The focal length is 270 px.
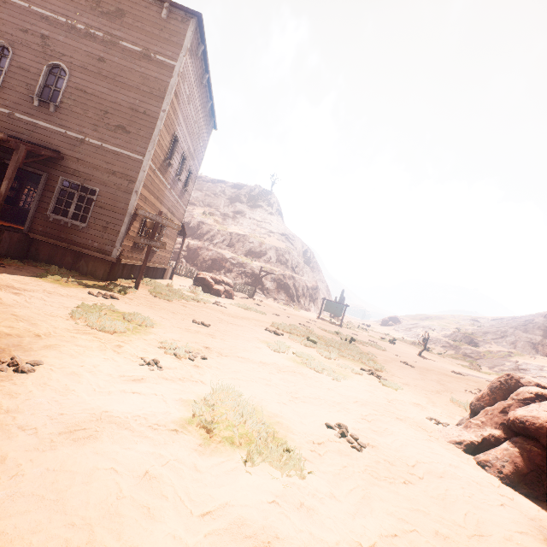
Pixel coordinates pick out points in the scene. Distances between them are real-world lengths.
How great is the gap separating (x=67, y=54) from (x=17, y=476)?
1409 centimetres

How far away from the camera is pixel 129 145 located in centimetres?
1055

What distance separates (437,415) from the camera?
21.7 feet

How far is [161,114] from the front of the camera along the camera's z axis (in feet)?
35.1

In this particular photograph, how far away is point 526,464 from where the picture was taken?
4148mm

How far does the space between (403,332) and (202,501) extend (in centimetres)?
4945

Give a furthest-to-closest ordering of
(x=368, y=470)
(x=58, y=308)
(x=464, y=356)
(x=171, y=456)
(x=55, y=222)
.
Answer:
1. (x=464, y=356)
2. (x=55, y=222)
3. (x=58, y=308)
4. (x=368, y=470)
5. (x=171, y=456)

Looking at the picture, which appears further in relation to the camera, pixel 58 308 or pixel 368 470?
pixel 58 308

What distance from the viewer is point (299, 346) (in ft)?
33.4

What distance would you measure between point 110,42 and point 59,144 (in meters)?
4.43

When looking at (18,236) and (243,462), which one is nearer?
(243,462)

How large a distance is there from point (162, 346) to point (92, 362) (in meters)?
1.55

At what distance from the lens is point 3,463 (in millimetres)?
2004

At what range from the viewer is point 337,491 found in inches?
110

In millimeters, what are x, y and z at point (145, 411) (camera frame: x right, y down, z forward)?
(-1483, 1602, 3174)

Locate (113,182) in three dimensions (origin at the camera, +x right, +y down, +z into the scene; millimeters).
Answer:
(-6129, -3482, 10461)

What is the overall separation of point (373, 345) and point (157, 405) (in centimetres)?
1544

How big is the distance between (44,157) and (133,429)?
35.3 ft

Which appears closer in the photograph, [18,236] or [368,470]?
[368,470]

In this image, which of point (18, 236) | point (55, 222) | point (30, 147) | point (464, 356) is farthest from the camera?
point (464, 356)

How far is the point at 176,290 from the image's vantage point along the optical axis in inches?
550

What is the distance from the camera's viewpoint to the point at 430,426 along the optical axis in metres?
5.73

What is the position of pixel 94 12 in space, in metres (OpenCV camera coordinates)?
(-6.83, -9.96, 10.43)
